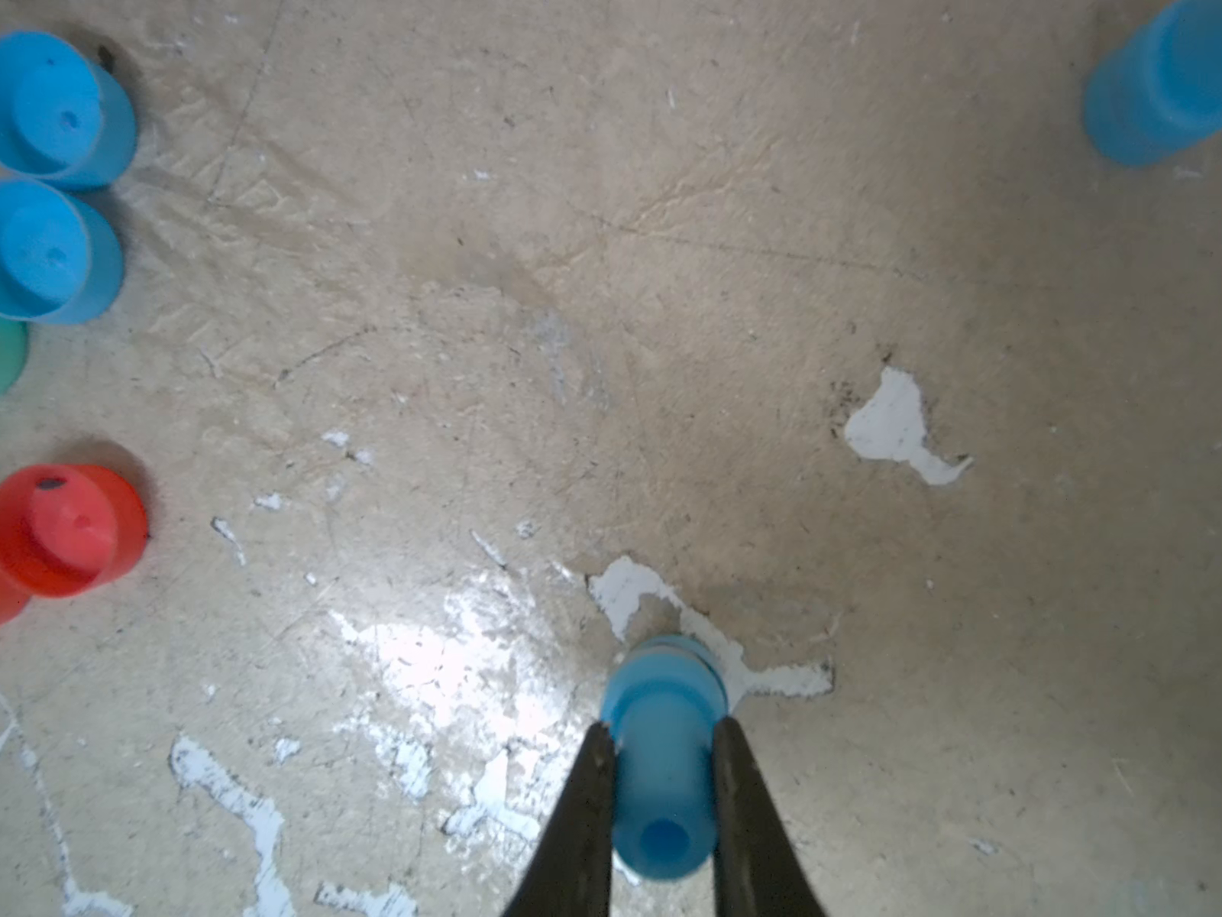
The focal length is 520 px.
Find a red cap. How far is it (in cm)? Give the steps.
Location: (66, 513)
Edges: (66, 464), (66, 596)
Span in pixels = 596 - 464 = 132 px
True span ≈ 2.7 cm
Distance = focal length × true span / span in pixels = 520 × 2.7 / 132 = 10.6 cm
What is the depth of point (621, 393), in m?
0.118
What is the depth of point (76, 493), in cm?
11.2
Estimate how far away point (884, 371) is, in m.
0.121
